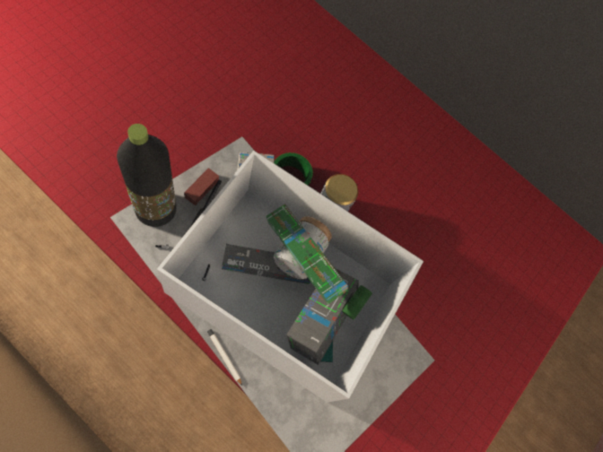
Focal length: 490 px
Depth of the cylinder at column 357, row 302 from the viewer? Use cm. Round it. Roughly 95 centimetres from the viewpoint.
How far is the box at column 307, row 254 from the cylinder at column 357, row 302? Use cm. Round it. Roughly 14 centimetres in a straight line.
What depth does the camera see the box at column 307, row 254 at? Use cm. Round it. The box at column 307, row 254 sits about 93 centimetres away.
